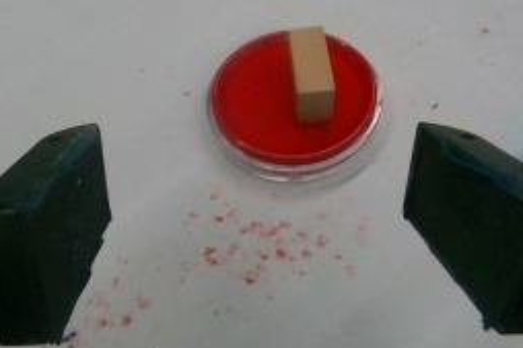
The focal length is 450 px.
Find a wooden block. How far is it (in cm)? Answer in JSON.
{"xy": [309, 50], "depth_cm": 18.5}
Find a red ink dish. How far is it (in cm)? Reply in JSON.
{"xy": [291, 151], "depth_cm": 19.1}
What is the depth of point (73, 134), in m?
0.101
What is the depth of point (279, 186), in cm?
20.1
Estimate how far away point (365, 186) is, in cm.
19.6
